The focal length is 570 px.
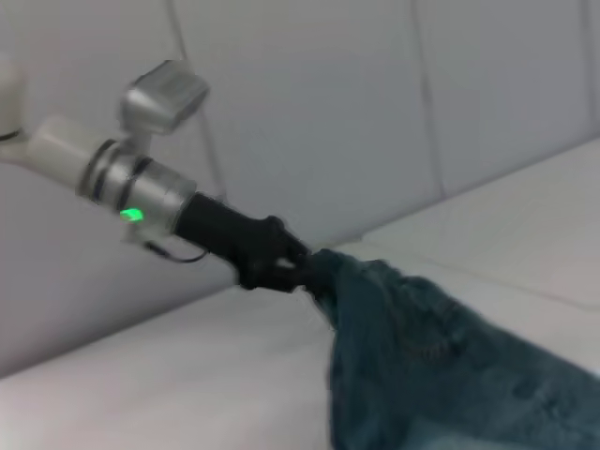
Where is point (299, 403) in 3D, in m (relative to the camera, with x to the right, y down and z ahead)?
(-0.006, 0.160, 0.515)

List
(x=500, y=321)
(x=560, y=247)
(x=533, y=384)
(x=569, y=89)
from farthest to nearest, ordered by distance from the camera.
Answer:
(x=569, y=89) > (x=560, y=247) > (x=500, y=321) > (x=533, y=384)

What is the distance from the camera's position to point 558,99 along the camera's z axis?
3.551 ft

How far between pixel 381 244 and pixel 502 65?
40.5cm

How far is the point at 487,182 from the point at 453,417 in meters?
0.711

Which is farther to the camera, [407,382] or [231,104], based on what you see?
[231,104]

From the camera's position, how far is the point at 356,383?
1.461 feet

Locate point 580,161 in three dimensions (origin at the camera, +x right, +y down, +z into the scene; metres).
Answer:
(0.500, -0.118, 1.044)

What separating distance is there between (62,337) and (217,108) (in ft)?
1.267

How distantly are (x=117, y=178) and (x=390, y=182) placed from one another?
1.881 feet

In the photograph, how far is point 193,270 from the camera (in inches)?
33.63

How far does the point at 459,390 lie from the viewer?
447 millimetres

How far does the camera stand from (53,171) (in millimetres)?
489

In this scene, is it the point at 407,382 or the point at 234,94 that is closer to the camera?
the point at 407,382

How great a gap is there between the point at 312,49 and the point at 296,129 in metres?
0.121

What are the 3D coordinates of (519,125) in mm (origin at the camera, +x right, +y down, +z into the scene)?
(396, -188, 1059)

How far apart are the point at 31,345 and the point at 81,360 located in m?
0.082

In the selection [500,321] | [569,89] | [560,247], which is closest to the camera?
[500,321]

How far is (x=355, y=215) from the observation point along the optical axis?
953mm

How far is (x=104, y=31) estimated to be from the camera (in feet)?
2.415

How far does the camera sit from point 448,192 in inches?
40.37

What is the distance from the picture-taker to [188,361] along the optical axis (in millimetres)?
662

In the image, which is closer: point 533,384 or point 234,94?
point 533,384
